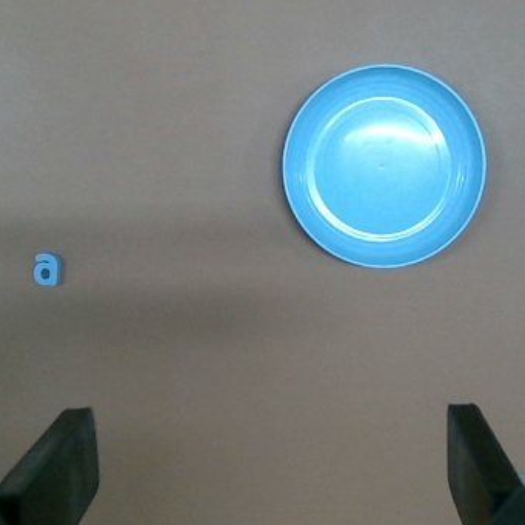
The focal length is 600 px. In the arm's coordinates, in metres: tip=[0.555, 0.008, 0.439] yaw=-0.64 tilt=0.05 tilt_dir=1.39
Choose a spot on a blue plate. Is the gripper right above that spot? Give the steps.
Blue plate: at (382, 156)
Spot straight below the gripper: (306, 227)
Gap right in the picture: about 0.075 m
Gap up in the picture: about 0.068 m
Picture right, in the arm's axes = (cos(yaw), sin(yaw)) = (cos(-0.64), sin(-0.64)) = (0.802, -0.597)
Picture up, in the arm's axes = (-sin(yaw), cos(yaw)) = (0.597, 0.802)
Move = gap right * picture right + gap up * picture up = 0.075 * (0.802, -0.597) + 0.068 * (0.597, 0.802) = (0.101, 0.010) m
Target = tip + move = (0.555, 0.008) + (0.101, 0.010) = (0.656, 0.018) m
Length of the move = sqrt(0.101^2 + 0.010^2) = 0.101 m
Lined up (within 0.02 m)? 0.101 >= 0.02, so no
